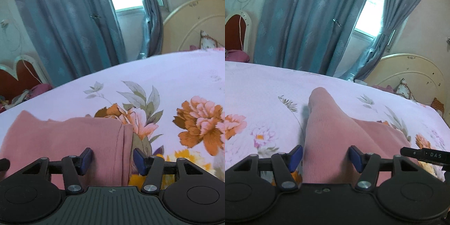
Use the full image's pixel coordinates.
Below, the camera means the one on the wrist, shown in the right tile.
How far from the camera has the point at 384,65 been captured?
4.116 feet

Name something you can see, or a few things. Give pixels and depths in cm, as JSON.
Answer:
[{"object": "cream headboard", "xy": [416, 73], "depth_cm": 131.6}, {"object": "floral bedsheet", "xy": [243, 97], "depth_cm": 22.4}, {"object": "pink ribbed garment", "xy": [329, 131], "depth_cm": 16.2}]

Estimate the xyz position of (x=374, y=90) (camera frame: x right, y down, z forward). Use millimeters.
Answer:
(142, -85, 479)

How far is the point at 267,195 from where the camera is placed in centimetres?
4.4

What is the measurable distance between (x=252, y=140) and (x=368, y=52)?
123.5 cm

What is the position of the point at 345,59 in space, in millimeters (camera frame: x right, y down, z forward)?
(85, -530, 1215)

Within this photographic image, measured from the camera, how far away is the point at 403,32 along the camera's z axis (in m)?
1.076

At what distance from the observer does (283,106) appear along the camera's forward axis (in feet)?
0.822

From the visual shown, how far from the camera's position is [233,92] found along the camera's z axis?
0.222m

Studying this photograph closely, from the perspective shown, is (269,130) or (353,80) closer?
(269,130)

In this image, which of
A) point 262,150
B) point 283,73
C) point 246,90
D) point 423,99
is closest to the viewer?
point 262,150

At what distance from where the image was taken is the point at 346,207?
1.74 inches

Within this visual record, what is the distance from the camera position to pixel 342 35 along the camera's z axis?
96.3cm

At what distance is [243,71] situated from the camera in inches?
11.53

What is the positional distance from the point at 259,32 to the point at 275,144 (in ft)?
3.882

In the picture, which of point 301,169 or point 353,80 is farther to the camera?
point 353,80

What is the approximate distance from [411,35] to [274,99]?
154.9cm
